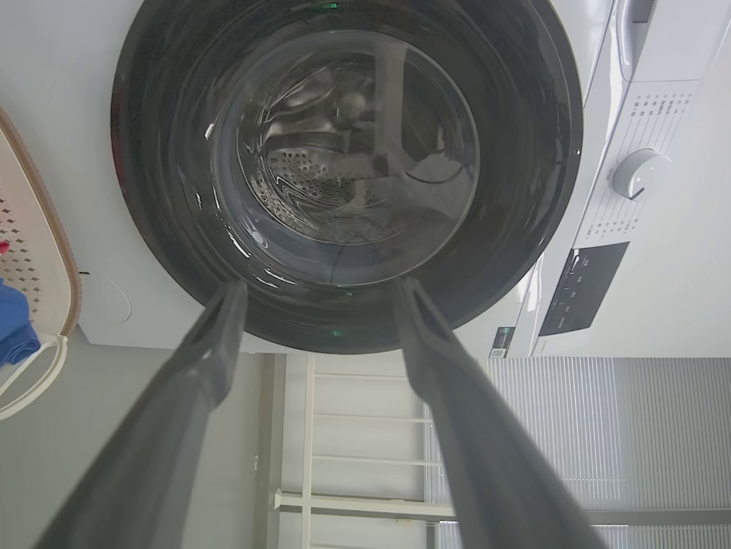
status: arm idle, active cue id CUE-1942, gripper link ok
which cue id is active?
CUE-1942
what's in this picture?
A sideways view of a white front-loading washer with a dark round door, gripper fingers in front of it, a laundry basket with blue fabric at the left edge, and a white rail structure below.
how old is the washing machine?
Can't tell the machine's age from a photo.
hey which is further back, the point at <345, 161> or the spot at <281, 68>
the point at <345, 161>
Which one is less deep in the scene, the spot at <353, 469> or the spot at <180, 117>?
the spot at <180, 117>
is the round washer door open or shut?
looks shut
